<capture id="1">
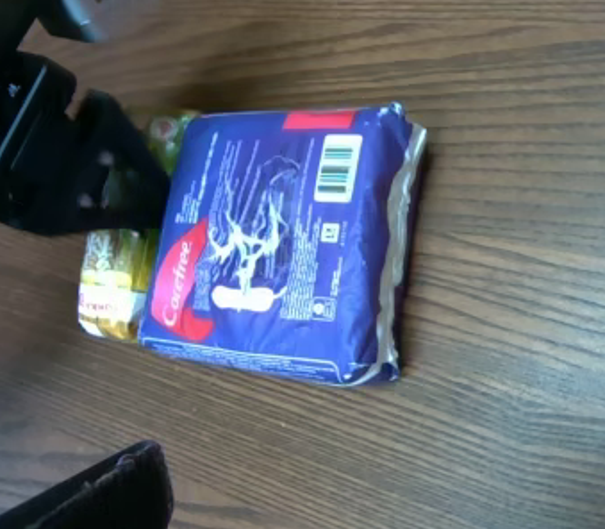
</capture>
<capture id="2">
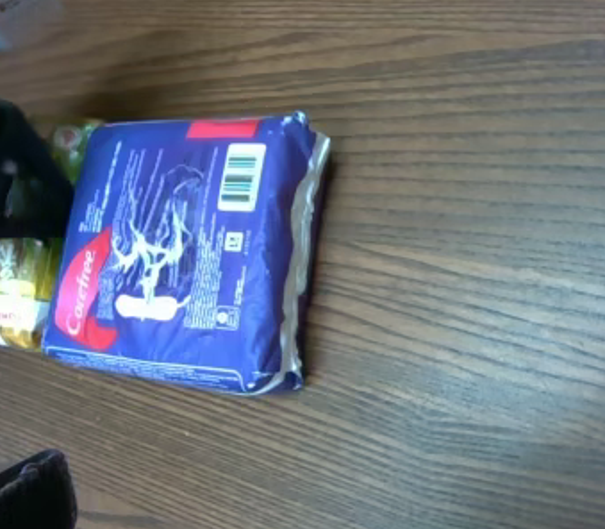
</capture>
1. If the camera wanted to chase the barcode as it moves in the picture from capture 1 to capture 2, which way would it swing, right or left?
left
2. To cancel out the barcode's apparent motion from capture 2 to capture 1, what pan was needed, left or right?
right
